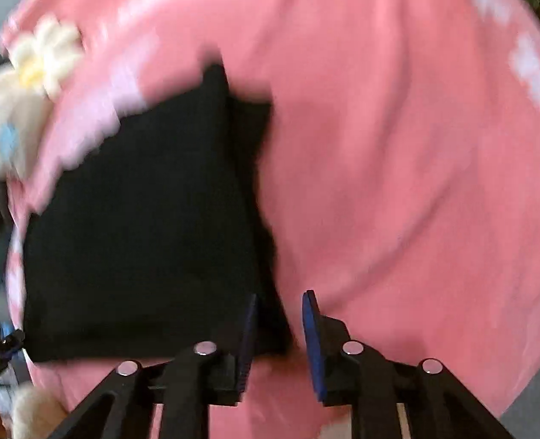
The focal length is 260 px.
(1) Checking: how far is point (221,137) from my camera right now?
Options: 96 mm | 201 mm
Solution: 201 mm
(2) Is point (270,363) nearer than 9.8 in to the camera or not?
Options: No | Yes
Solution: Yes
